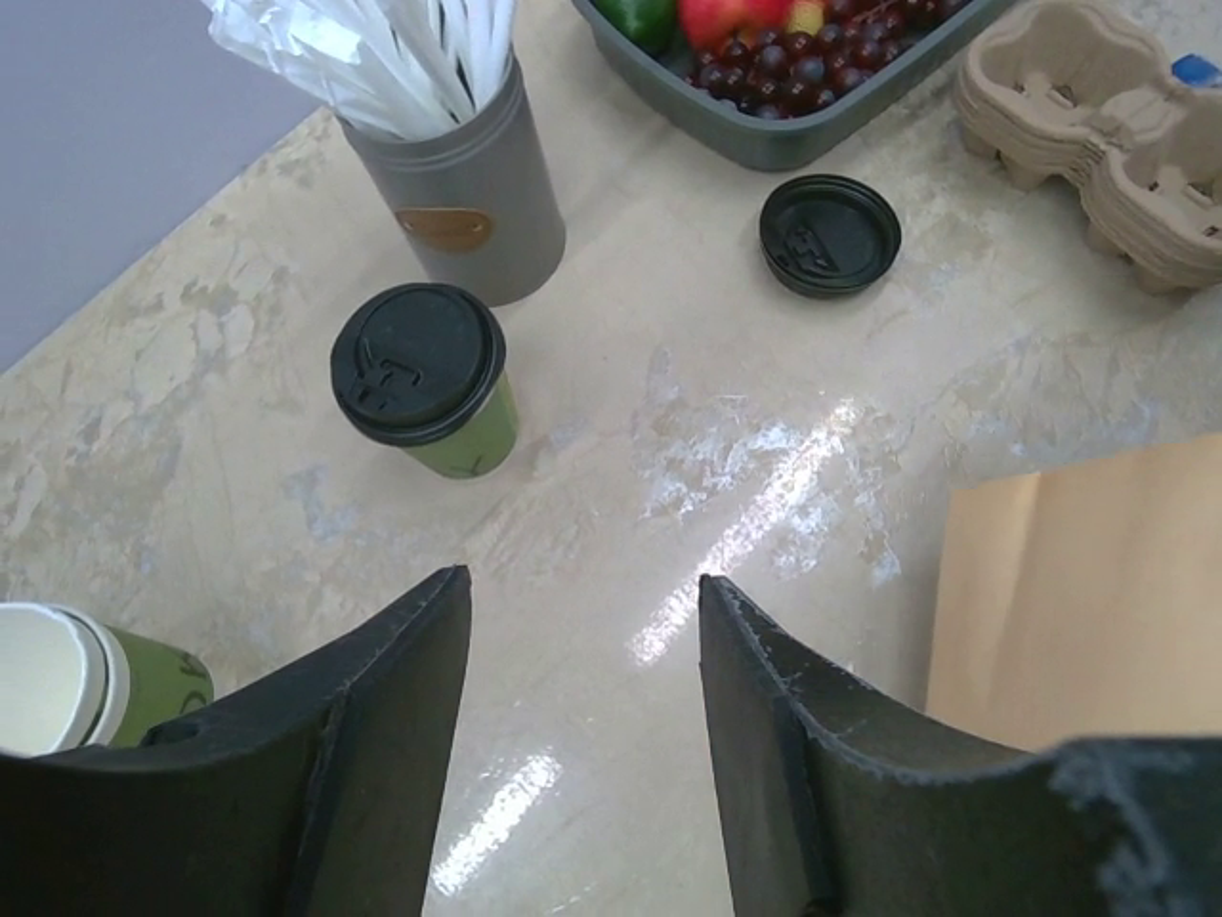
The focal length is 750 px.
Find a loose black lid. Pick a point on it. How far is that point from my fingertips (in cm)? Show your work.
Where the fingertips would meet: at (582, 587), depth ≈ 14.8 cm
Loose black lid: at (831, 234), depth ≈ 49.9 cm
Forward = object depth − fingertip depth = 49.9 − 14.8 = 35.1 cm
Right of the fingertips ≈ 14.8 cm
Down from the fingertips ≈ -17.9 cm
Straight-line distance = √(forward² + right² + down²) = √(35.1² + 14.8² + (-17.9)²) = 42.1 cm
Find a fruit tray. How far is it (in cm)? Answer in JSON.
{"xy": [812, 138], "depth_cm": 49.2}
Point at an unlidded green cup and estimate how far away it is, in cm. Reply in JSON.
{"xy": [77, 679], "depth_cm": 32.1}
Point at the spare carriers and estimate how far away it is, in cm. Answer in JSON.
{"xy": [1108, 115], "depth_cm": 43.7}
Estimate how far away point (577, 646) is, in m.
0.432
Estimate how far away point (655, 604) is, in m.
0.435
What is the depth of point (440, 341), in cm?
37.4
